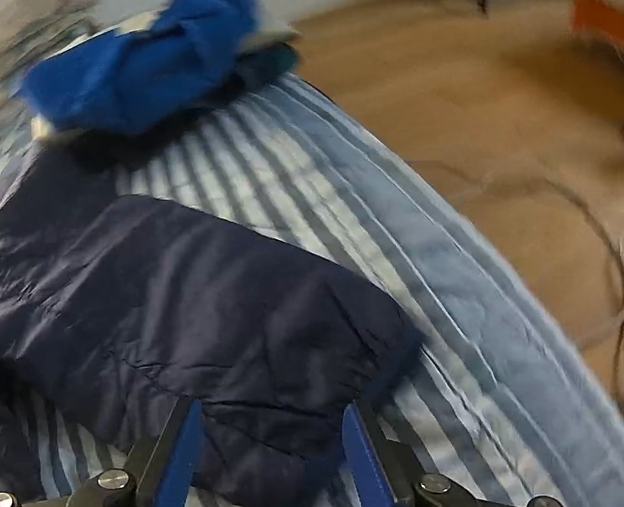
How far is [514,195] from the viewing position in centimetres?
68.1

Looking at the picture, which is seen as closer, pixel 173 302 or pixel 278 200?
pixel 173 302

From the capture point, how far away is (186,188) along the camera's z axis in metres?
0.343

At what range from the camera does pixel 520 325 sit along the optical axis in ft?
0.642

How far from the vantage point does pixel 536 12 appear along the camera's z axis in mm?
1283

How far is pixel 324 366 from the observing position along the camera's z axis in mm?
185

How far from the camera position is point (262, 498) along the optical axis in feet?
0.515

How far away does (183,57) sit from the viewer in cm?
38.4

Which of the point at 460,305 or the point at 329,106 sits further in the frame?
the point at 329,106

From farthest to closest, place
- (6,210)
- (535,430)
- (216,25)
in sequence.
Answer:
(216,25)
(6,210)
(535,430)

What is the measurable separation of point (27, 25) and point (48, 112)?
2.645 ft

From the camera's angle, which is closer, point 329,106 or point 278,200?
point 278,200

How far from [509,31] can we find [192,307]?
1.504m

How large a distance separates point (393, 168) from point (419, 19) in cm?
137.0

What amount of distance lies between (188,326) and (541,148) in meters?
0.827

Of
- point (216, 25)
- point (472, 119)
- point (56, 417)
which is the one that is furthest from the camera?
point (472, 119)

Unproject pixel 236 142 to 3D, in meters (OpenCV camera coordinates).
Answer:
(-0.071, -0.109, 0.376)

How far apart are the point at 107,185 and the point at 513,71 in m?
1.096

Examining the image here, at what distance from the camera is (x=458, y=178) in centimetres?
73.2

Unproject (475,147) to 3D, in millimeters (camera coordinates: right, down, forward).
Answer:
(349, -228, 778)

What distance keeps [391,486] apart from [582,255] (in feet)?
2.235

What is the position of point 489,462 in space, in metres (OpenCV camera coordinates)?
(0.087, 0.094, 0.157)

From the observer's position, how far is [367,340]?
7.49 inches
